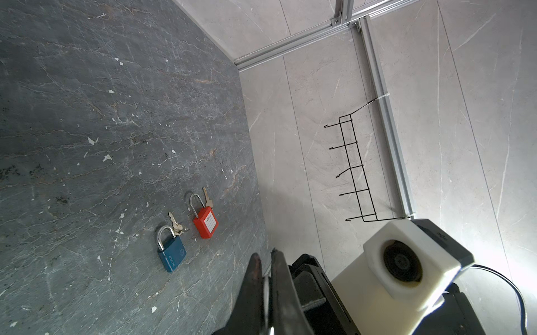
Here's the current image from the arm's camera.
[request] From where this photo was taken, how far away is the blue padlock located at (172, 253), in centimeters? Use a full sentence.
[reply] The depth of the blue padlock located at (172, 253) is 29.0 centimeters.
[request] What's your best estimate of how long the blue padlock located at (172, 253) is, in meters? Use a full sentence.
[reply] Measured along its longest side, the blue padlock located at (172, 253) is about 0.061 meters.
